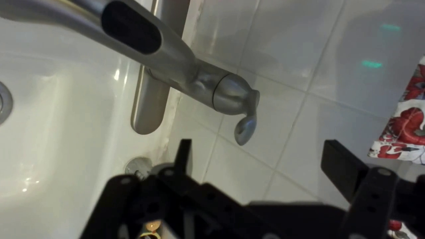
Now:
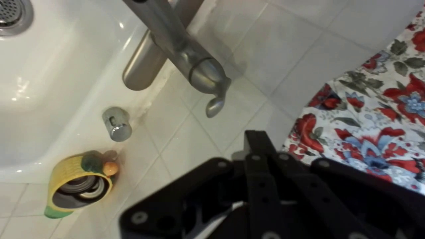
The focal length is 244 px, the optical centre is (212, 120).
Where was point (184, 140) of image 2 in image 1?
[223, 166]
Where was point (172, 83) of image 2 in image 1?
[182, 110]
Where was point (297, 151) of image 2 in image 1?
[391, 151]
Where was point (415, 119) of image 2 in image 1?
out of view
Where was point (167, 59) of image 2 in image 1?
[170, 89]
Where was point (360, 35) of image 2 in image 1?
out of view
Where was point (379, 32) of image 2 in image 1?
out of view
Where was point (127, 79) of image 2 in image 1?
[137, 125]
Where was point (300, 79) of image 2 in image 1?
[338, 60]
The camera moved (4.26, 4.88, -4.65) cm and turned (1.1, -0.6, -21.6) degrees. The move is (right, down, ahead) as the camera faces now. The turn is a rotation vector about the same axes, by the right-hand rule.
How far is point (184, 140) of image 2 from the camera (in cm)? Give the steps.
Match in image 1: (223, 166)
Lens distortion: small
With the camera's turn undone = (223, 166) rotated by (-1.1, 0.6, 21.6) degrees = (207, 172)
Disparity in y = 172 - 140 = 32 px
Pixels from centre = 172 - 120 = 52 px
Depth = (focal length * move down - pixels from centre * move ahead) / disparity = (244 * 4.88 - 52 * (-4.65)) / 32 = (1190.72 - (-241.8)) / 32 = 1432.52 / 32 = 44.8 cm
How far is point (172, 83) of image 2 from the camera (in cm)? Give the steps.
Match in image 1: (182, 110)
Lens distortion: small
With the camera's turn undone = (182, 110) rotated by (-1.1, 0.6, 21.6) degrees = (189, 105)
Disparity in y = 105 - 83 = 22 px
Pixels from centre = 105 - 120 = -15 px
Depth = (focal length * move down - pixels from centre * move ahead) / disparity = (244 * 4.88 - (-15) * (-4.65)) / 22 = (1190.72 - 69.75) / 22 = 1120.97 / 22 = 51.0 cm
